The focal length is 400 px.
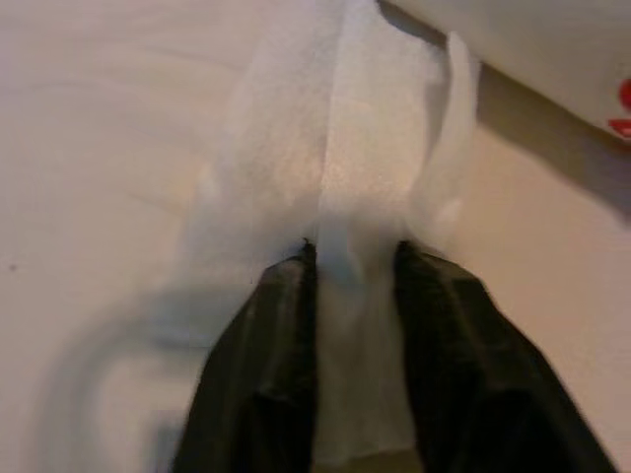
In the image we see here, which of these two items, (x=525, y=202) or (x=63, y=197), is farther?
(x=63, y=197)

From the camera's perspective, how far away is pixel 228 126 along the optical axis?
10.9 centimetres

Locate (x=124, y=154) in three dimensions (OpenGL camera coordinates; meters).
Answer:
(-0.056, 0.023, -0.115)

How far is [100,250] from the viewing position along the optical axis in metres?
0.106

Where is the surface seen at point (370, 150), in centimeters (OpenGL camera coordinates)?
(1.3, 2.1, -10.1)

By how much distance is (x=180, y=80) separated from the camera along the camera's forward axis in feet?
0.390

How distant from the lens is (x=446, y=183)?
3.78 inches

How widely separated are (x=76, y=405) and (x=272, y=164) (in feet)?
0.247

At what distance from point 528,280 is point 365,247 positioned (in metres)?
0.036

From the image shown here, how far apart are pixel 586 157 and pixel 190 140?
10.2cm

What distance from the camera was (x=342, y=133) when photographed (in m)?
0.103

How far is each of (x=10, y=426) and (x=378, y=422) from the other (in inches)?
3.43

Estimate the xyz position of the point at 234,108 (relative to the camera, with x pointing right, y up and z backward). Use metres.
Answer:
(-0.023, 0.035, -0.111)

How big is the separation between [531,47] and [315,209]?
60 millimetres

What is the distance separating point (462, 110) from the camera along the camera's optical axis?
101mm

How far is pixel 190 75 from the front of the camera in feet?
0.388

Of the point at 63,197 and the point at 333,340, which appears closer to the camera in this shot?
the point at 333,340

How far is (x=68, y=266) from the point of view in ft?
0.349

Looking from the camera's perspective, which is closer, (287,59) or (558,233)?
(558,233)

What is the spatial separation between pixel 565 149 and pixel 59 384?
0.138 meters

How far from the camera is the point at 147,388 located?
9.3 centimetres
